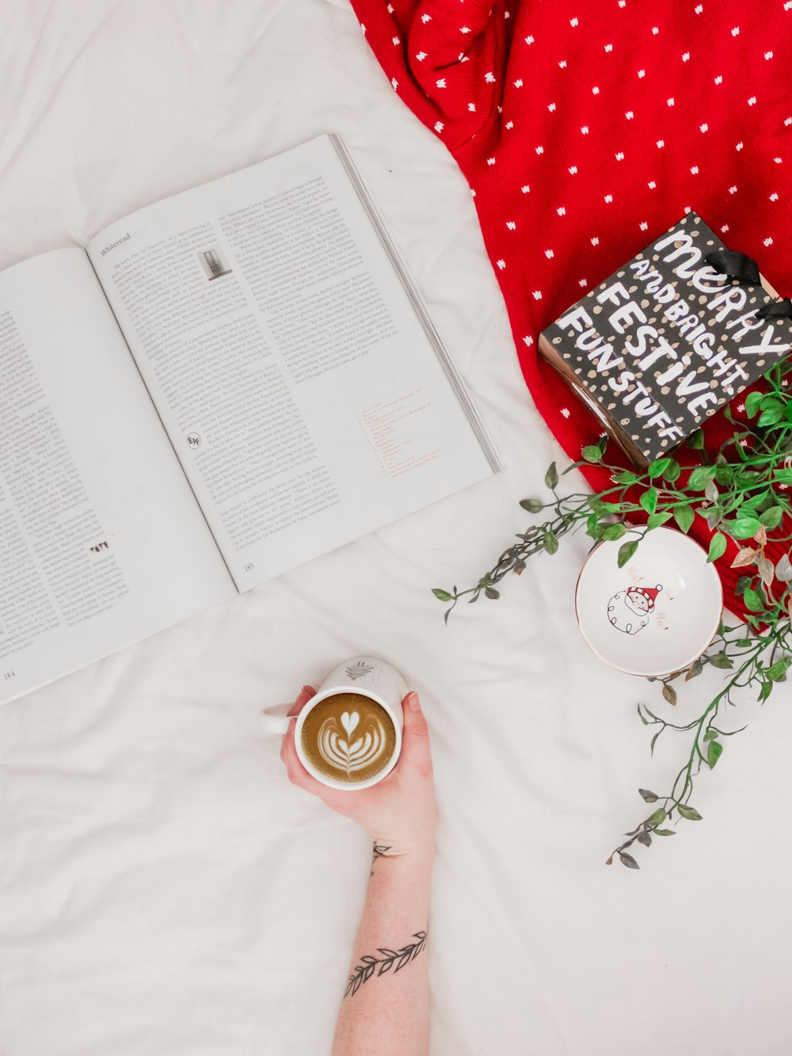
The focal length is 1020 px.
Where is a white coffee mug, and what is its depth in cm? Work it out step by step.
Pixel: (348, 681)
Edge pixels: (295, 748), (401, 675)
Apparent size = √((401 − 295)² + (748 − 675)²) = 129 px
Physical size ≈ 9.1 cm
Depth = focal length × physical size / apparent size = 1020 × 9.1 / 129 = 72.0 cm
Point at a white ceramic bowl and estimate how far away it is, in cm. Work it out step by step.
Pixel: (649, 603)
Edge pixels: (581, 630), (717, 576)
Apparent size = √((717 − 581)² + (630 − 576)²) = 146 px
Physical size ≈ 10.4 cm
Depth = focal length × physical size / apparent size = 1020 × 10.4 / 146 = 72.7 cm
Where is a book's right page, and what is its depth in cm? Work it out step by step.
Pixel: (288, 361)
Edge pixels: (199, 187), (371, 529)
Apparent size = √((371 − 199)² + (529 − 187)²) = 383 px
Physical size ≈ 29.5 cm
Depth = focal length × physical size / apparent size = 1020 × 29.5 / 383 = 78.6 cm
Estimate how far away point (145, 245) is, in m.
0.791
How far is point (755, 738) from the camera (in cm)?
75.4
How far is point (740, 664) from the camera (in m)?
0.758
